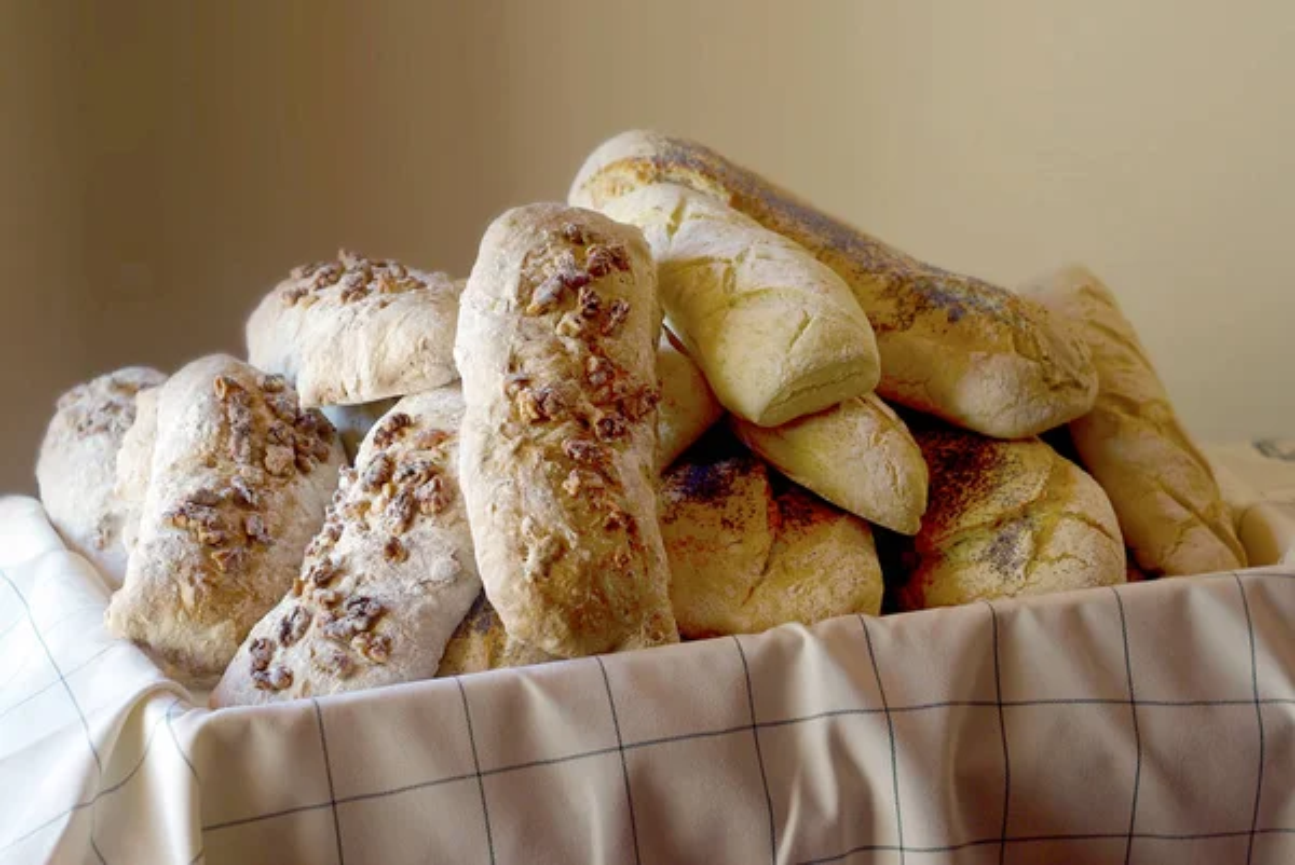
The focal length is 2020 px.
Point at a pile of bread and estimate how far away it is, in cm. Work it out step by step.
Pixel: (624, 443)
Endpoints: (46, 495), (1160, 400)
Size in the image = sqrt((1160 - 46)**2 + (495 - 400)**2) = 1118 px
Actual size ~ 56.2 cm
Distance = focal length * actual size / size in the image = 2020 * 56.2 / 1118 = 101.5 cm
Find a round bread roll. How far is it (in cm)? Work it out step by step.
Pixel: (1006, 523)
Endpoints: (924, 518), (1119, 533)
Size in the image = sqrt((1119 - 924)**2 + (533 - 518)**2) = 196 px
Actual size ~ 10.0 cm
Distance = focal length * actual size / size in the image = 2020 * 10.0 / 196 = 103.1 cm
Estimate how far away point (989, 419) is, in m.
1.064
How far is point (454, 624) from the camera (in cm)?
94.7
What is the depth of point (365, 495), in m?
0.976
